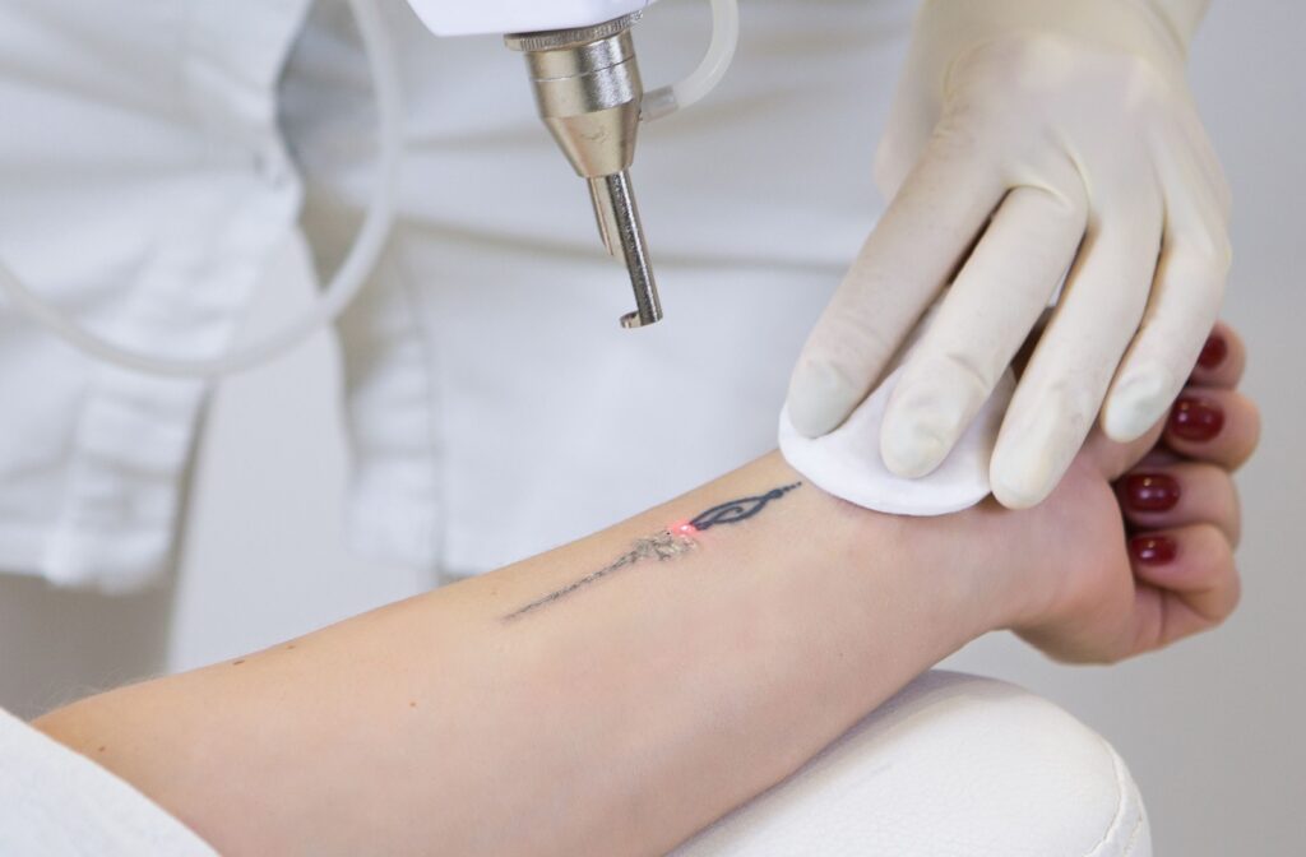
Question: Length of the small tattoo in millimeters? Roughly is fine.
Answer: 95 mm

Question: How far should the jaws open to grab the small tattoo in millimeters? Roughly is fine.
Answer: 8 mm

